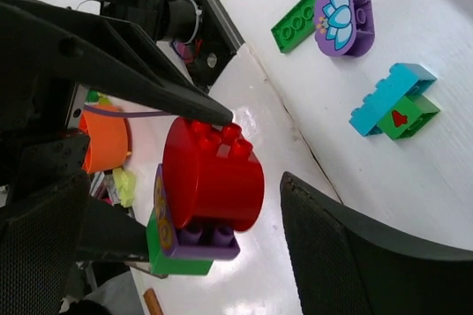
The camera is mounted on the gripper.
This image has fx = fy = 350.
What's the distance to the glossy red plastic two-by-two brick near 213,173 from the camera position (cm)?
Approximately 14.5 centimetres
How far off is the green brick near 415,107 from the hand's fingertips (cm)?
Approximately 20.4 centimetres
